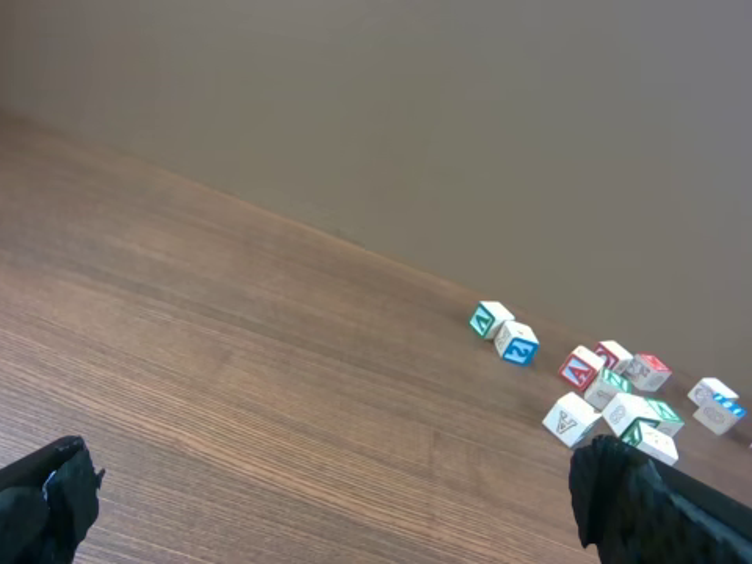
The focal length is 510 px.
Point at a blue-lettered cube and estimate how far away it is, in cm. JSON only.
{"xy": [516, 342], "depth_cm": 50.9}
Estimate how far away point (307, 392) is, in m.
0.38
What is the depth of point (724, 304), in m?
0.60
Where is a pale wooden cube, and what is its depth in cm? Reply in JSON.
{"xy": [571, 417], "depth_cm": 42.4}
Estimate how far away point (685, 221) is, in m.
0.57
